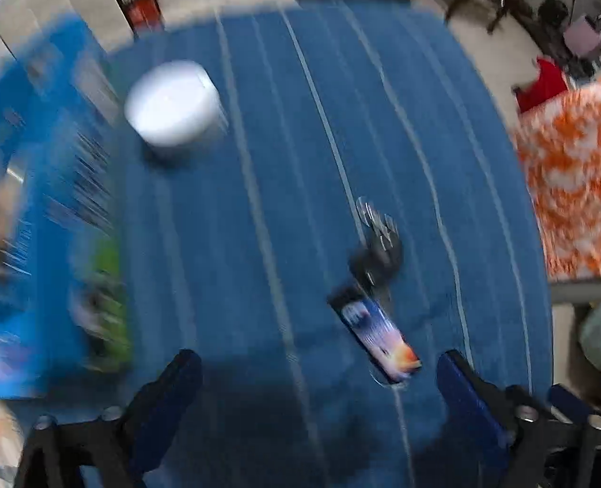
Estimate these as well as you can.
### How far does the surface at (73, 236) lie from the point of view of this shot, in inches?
The estimated depth of the surface at (73, 236) from the camera is 4.8 in.

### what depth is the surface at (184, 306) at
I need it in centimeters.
The surface at (184, 306) appears at a camera distance of 19.1 cm.

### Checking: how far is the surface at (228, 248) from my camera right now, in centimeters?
From the lens, the surface at (228, 248) is about 19.9 cm away.

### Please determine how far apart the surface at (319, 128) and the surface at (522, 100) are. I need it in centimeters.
A string stretched from the surface at (319, 128) to the surface at (522, 100) would measure 156.9 cm.

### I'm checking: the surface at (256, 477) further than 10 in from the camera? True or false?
false

